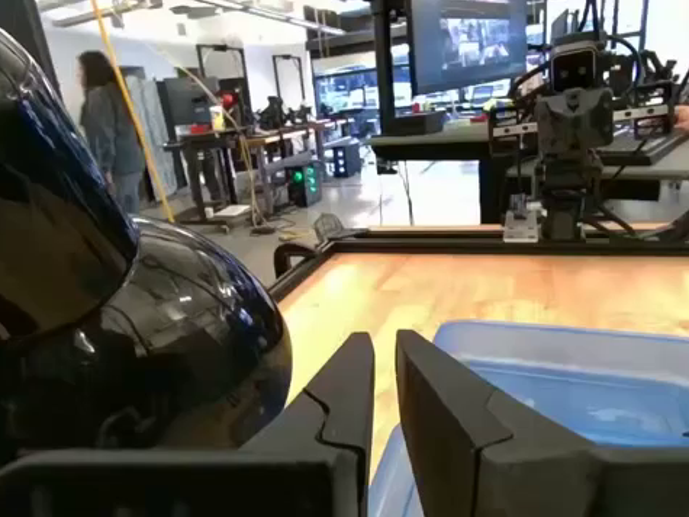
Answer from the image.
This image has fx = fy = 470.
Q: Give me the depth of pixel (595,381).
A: 15.7 inches
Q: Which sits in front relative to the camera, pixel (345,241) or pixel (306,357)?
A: pixel (306,357)
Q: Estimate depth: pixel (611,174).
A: 35.4 inches
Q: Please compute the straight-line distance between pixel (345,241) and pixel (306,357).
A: 14.6 inches
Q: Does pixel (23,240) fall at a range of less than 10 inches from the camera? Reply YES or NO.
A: YES
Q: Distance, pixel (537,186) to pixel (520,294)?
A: 8.0 inches
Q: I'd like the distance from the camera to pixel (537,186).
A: 27.7 inches
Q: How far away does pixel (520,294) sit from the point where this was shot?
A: 23.2 inches
